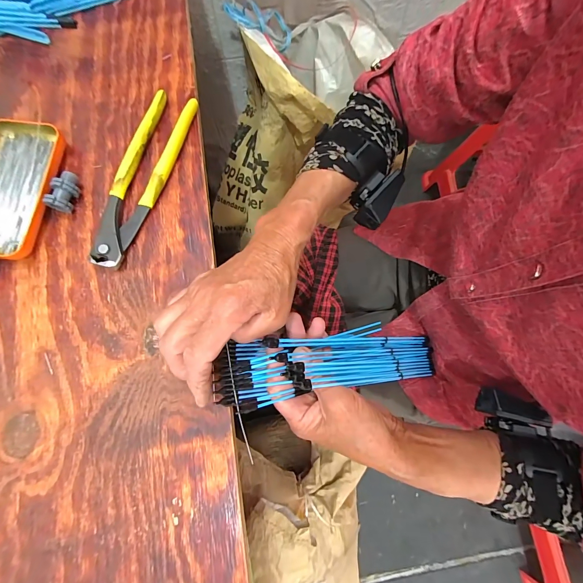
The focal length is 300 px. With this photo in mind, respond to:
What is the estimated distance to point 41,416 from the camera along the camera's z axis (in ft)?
0.873

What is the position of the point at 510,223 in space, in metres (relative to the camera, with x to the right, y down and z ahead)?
(0.180, -0.056, 0.247)

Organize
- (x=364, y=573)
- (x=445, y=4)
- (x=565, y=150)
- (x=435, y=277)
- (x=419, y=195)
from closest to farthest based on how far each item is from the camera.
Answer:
(x=565, y=150), (x=435, y=277), (x=445, y=4), (x=364, y=573), (x=419, y=195)

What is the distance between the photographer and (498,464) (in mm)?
279

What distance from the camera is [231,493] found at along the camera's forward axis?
256 millimetres

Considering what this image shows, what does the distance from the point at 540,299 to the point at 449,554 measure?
110.1 cm

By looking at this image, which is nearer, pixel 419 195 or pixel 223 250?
pixel 223 250

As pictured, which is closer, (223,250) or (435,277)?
(435,277)

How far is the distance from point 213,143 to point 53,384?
1.001m

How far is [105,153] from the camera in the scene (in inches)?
12.91

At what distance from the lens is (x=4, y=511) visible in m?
0.251

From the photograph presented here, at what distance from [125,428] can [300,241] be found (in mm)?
226

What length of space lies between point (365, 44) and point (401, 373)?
1.703 ft

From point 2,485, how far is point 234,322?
9.67 inches

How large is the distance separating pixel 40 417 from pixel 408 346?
0.414 metres

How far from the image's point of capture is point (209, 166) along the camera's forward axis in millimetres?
1018

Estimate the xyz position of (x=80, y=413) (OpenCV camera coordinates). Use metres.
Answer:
(-0.187, 0.108, 0.267)

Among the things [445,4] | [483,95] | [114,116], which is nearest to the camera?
[483,95]

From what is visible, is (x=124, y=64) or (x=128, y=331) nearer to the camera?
(x=128, y=331)

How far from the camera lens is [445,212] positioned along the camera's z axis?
46.1cm

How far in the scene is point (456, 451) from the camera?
0.283 m

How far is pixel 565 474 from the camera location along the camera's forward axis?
275mm

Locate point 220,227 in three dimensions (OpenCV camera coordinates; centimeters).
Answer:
(-20.7, -18.8, 87.8)
